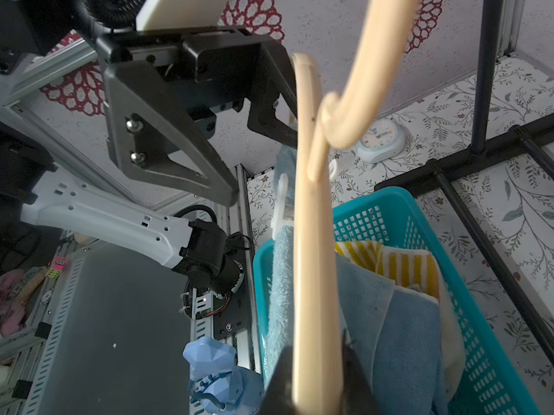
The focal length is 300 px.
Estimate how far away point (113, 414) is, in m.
0.517
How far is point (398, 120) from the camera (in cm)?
70.1
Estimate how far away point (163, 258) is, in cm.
44.1
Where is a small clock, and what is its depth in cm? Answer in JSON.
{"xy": [380, 144], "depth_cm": 63.6}
